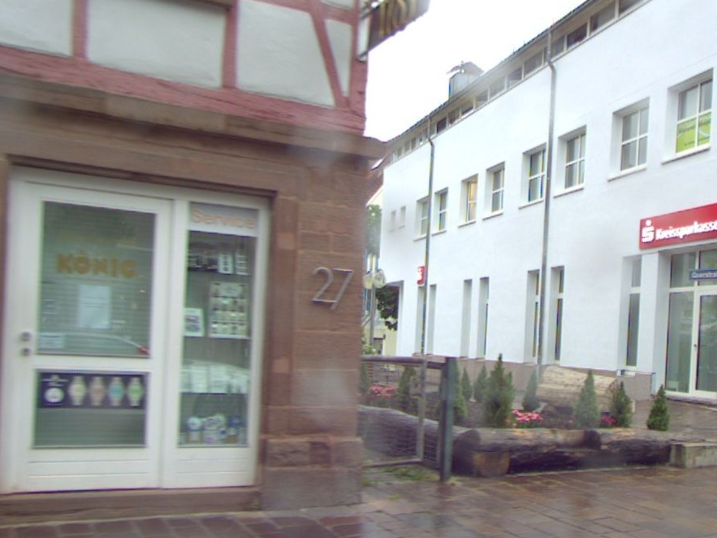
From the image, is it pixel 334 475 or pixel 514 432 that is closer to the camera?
pixel 334 475

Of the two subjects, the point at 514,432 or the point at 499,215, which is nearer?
the point at 514,432

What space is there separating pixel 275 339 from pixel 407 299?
27.0 meters

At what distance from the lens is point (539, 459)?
8.47m

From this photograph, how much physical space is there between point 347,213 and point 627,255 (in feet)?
45.5

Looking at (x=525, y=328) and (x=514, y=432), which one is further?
(x=525, y=328)

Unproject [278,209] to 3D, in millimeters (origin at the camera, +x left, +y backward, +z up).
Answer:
(606, -6319, 436)

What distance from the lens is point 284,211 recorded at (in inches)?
248

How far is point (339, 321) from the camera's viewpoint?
21.1 ft

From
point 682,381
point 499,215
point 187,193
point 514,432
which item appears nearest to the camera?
point 187,193

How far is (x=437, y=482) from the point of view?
737 centimetres

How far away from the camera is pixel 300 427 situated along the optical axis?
6.27 metres

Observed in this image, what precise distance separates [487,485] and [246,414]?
8.83ft

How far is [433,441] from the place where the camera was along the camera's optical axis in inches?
299

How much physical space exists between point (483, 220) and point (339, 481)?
20.8 meters

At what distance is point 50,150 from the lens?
18.7 ft

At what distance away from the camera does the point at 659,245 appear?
17.4m

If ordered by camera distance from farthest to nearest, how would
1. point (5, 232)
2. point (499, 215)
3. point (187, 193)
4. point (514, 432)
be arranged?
point (499, 215) → point (514, 432) → point (187, 193) → point (5, 232)

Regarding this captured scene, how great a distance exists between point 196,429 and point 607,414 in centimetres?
622

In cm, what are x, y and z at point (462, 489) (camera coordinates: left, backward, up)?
(-102, -764, -208)

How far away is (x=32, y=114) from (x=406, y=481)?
4311 mm

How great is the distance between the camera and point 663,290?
57.0 feet

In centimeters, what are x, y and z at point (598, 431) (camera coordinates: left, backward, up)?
(-262, -845, -169)
